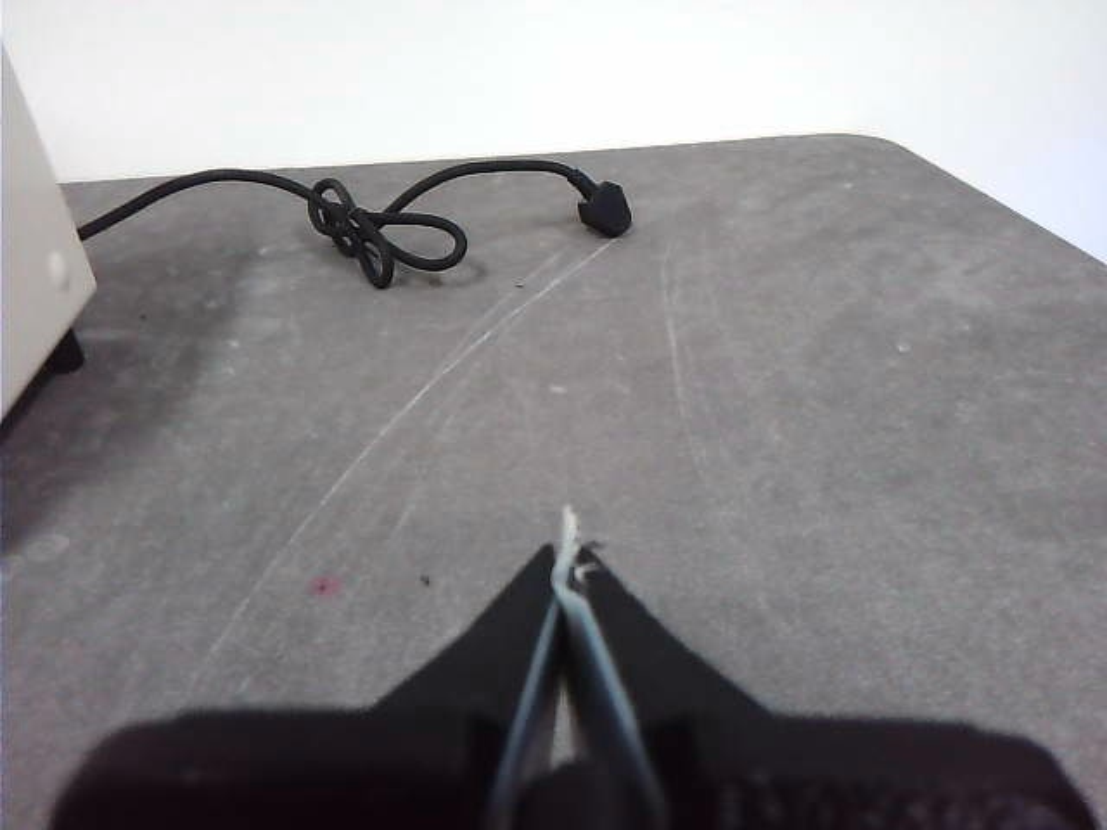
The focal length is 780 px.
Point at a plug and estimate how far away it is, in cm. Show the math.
Pixel: (606, 211)
Edge pixels: (591, 194), (627, 229)
Apparent span = sqrt((627 - 591)^2 + (229 - 194)^2) = 50 px
True span ≈ 3.5 cm
Depth = focal length * true span / apparent span = 780 * 3.5 / 50 = 54.6 cm
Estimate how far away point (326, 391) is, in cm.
39.2
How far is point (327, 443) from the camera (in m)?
0.355
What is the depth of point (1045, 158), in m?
0.751
